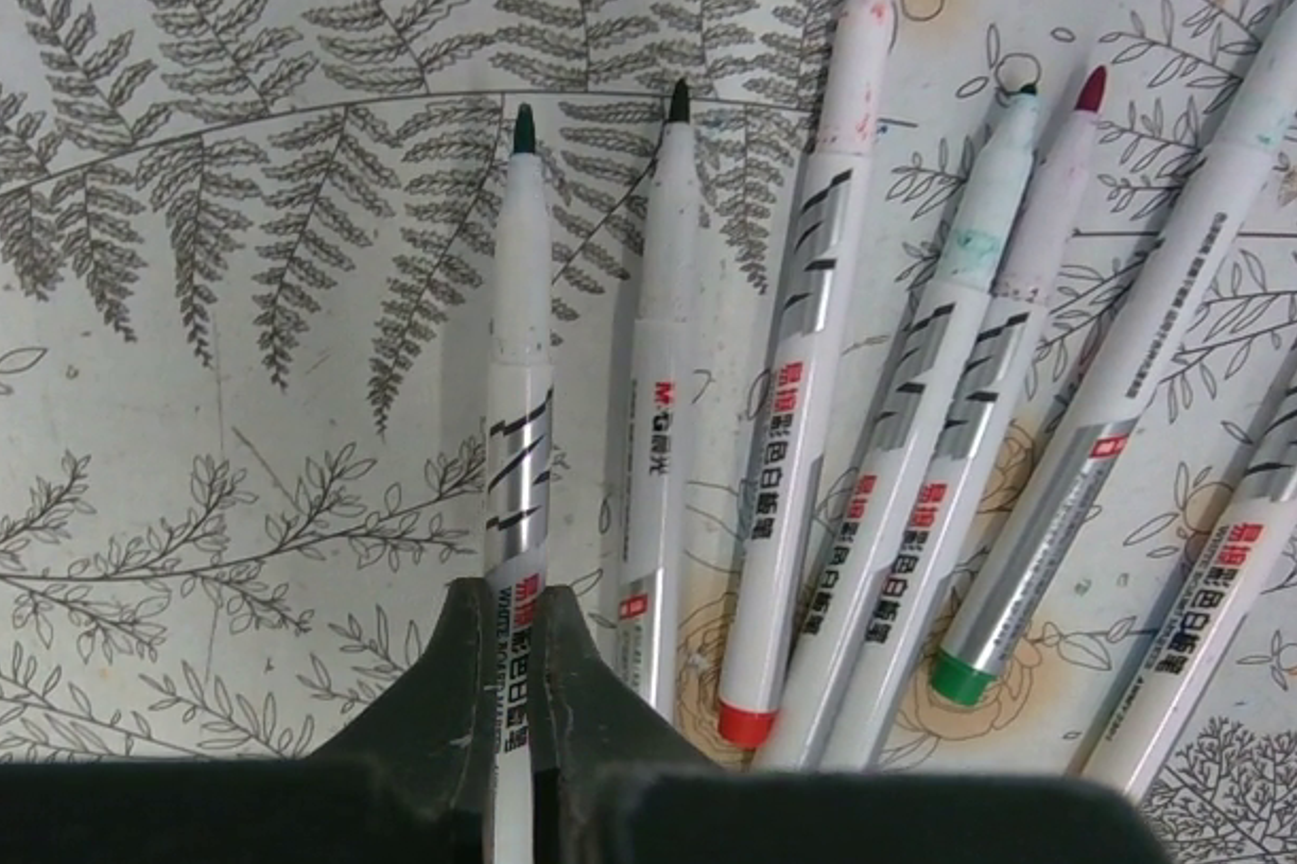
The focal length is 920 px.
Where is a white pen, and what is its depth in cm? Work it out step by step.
Pixel: (1225, 185)
Edge pixels: (1115, 320), (1175, 352)
Apparent size = √((1175 − 1115)² + (352 − 320)²) = 68 px
True size ≈ 1.0 cm
Distance from the camera = focal length × true size / apparent size = 920 × 1.0 / 68 = 13.5 cm
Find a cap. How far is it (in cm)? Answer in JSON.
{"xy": [956, 680], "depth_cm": 16.2}
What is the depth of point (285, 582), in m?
0.162
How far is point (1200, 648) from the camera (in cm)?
16.1
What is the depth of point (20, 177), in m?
0.143
